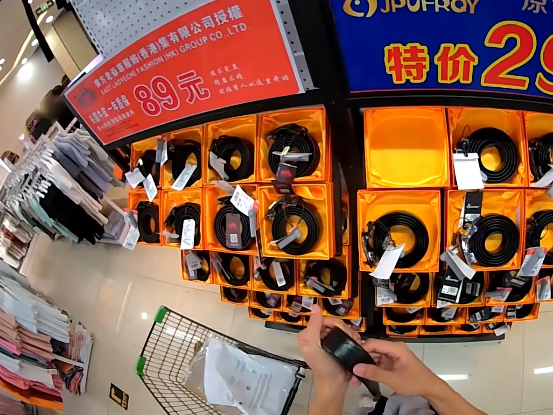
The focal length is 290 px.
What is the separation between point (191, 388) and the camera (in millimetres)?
1141

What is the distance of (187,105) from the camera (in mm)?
529

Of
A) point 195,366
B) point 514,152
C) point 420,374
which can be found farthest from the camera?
point 195,366

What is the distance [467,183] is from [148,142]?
81.0 centimetres

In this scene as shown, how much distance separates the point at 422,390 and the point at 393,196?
33.5 centimetres

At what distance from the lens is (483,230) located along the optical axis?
1.320 ft

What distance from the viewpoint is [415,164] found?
488 millimetres

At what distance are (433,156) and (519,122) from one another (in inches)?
7.35

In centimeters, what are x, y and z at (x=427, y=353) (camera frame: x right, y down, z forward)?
(78.9, 81.2, 125.3)

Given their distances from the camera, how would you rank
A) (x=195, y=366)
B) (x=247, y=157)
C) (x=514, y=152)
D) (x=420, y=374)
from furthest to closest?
(x=195, y=366) > (x=247, y=157) > (x=514, y=152) > (x=420, y=374)

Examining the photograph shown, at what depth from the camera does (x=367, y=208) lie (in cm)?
52.0

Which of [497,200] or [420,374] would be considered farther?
[497,200]

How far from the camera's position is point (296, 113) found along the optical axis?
1.831ft

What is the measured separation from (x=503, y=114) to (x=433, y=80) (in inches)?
7.30

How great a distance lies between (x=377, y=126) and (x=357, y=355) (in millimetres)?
389

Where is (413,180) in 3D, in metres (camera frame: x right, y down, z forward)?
(0.256, -0.054, 0.491)

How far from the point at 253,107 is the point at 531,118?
537 millimetres

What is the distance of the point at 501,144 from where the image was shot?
0.383m

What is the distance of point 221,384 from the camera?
3.407 ft

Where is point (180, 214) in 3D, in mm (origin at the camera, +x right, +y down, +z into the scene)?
(-250, 15, 705)

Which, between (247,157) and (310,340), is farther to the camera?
(247,157)

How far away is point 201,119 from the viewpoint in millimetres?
611

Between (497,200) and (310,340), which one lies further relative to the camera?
(497,200)
